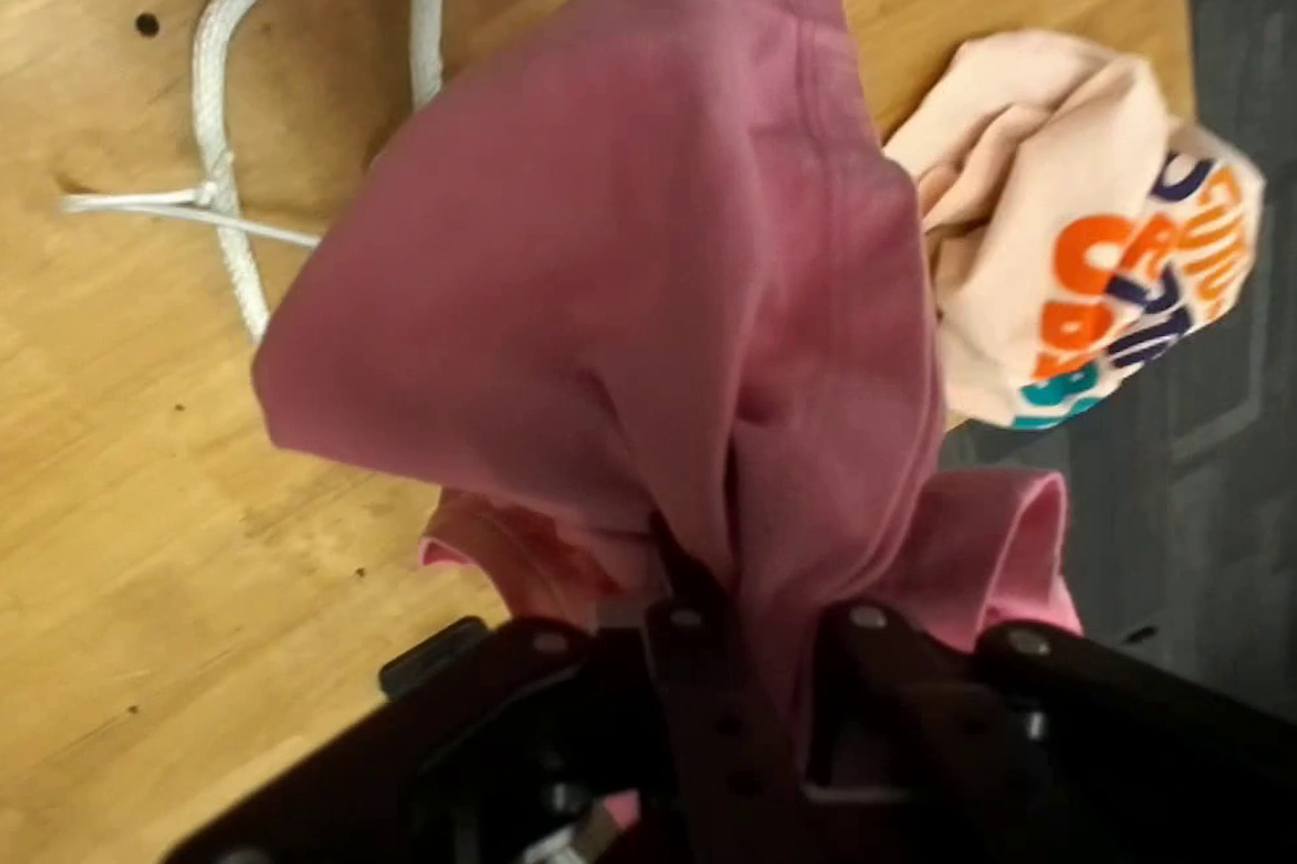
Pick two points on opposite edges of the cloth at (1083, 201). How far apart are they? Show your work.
Real span ~ 20.7 cm
Opposite edges: (1042, 32), (1126, 376)
Span in pixels = sqrt((1126 - 1042)**2 + (376 - 32)**2) = 354 px
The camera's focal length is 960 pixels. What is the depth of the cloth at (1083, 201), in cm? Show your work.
Distance from the camera = focal length * real span / span in pixels = 960 * 20.7 / 354 = 56.1 cm
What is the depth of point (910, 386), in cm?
15.0
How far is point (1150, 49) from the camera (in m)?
0.576
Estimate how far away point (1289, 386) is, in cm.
226.8
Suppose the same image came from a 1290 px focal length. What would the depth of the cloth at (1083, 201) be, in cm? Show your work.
Distance from the camera = focal length * real span / span in pixels = 1290 * 20.7 / 354 = 75.4 cm
